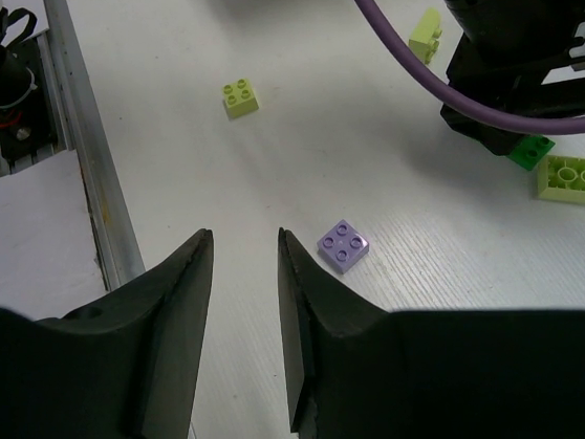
If a robot asked for the item further right, in the camera's view, chose wrongly, which did it take, the small lavender studded brick located at 342,247 or the pale yellow-green plastic brick located at 568,179?
The small lavender studded brick.
A horizontal scan of the image sees the pale yellow-green plastic brick located at 568,179 before the small lavender studded brick located at 342,247. At which edge, right or left, does the scan finish?
Left.
